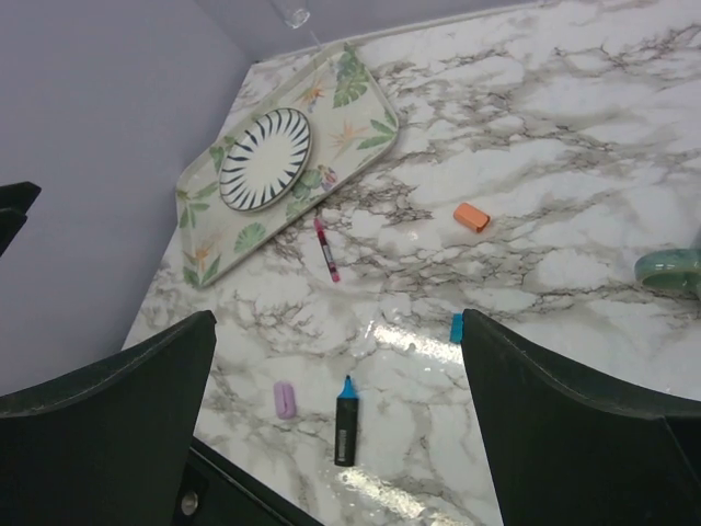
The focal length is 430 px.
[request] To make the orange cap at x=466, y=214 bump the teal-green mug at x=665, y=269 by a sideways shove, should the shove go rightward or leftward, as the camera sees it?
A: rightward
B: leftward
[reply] A
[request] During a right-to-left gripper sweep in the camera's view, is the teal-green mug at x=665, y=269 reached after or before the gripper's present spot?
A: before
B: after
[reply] A
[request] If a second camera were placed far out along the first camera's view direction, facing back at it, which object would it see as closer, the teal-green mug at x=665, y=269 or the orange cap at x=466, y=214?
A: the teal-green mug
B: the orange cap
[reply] B
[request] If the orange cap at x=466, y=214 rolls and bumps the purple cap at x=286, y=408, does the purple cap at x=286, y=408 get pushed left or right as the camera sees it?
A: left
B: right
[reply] A
